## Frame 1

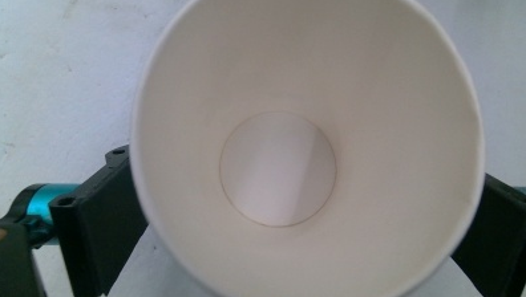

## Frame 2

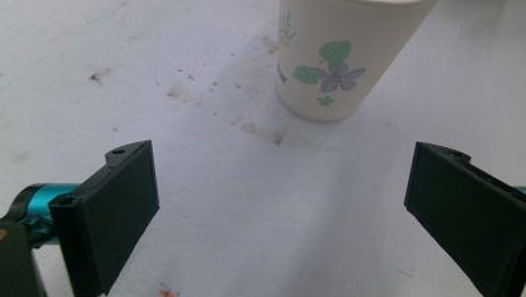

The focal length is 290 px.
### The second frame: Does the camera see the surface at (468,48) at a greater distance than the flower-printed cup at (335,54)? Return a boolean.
True

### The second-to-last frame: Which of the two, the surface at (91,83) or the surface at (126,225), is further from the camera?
surface at (91,83)

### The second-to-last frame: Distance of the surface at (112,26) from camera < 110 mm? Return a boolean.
False

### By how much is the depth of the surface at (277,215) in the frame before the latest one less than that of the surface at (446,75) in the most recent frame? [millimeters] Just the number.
66

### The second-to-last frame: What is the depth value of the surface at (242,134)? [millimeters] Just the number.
138

